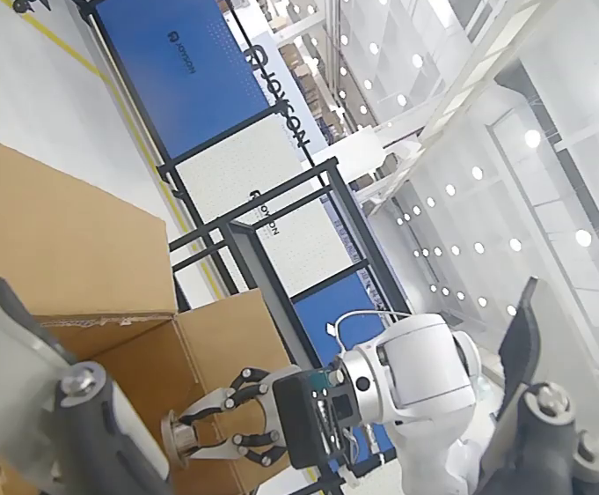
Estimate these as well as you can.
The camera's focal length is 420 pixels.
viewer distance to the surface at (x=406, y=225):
7.14 meters
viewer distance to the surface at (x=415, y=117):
6.40 meters
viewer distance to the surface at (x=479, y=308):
6.84 meters
